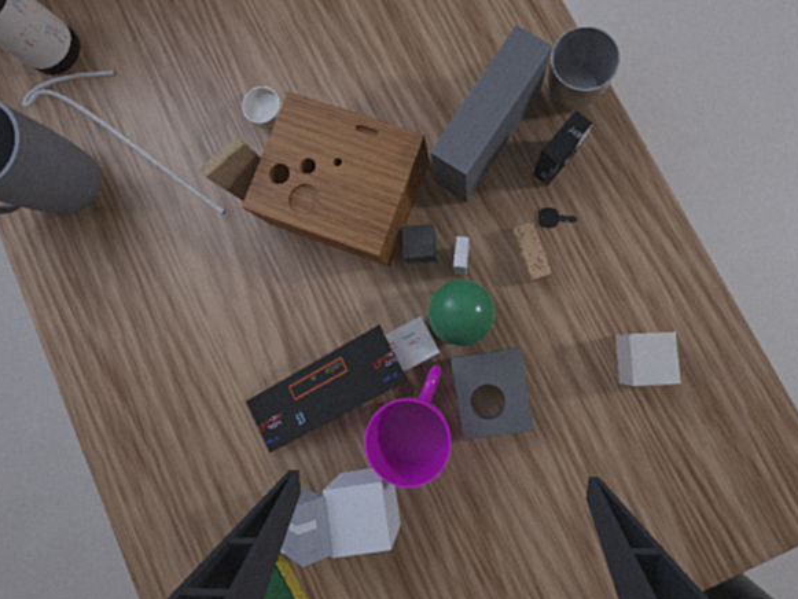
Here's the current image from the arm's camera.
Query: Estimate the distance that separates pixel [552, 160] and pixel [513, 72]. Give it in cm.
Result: 8.8
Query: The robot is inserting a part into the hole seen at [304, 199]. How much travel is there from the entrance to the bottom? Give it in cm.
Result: 0.5
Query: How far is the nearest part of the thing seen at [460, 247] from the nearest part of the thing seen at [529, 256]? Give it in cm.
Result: 4.9
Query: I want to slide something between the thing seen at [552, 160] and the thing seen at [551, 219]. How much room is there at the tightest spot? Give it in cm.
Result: 2.4
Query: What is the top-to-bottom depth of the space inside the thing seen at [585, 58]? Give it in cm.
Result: 5.6
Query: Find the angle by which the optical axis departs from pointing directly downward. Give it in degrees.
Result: 9
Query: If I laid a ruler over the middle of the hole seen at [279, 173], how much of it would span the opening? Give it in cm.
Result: 2.1
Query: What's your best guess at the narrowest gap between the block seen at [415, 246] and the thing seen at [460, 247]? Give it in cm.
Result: 2.1
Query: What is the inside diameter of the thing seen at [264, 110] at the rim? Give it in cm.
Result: 4.0
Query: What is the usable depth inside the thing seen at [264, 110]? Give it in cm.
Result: 1.3
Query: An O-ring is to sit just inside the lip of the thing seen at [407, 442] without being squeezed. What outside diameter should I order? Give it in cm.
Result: 7.6
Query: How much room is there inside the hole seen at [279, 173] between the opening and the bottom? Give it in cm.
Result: 2.2
